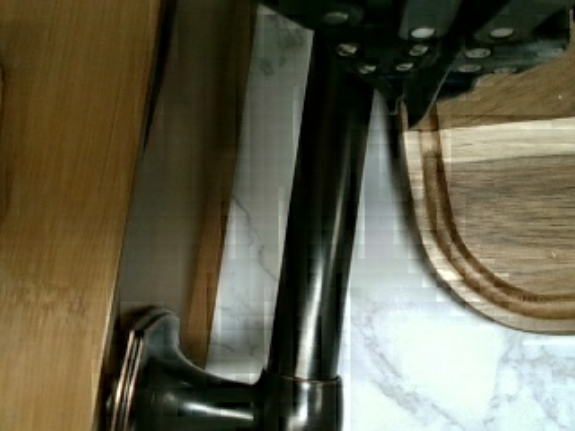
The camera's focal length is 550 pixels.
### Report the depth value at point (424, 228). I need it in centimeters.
23.1 centimetres

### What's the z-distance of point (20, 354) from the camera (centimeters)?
12.1 centimetres

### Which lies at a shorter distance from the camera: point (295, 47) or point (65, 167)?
Point (65, 167)

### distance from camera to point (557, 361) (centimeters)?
23.1 centimetres

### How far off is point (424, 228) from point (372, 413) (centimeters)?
8.0 centimetres

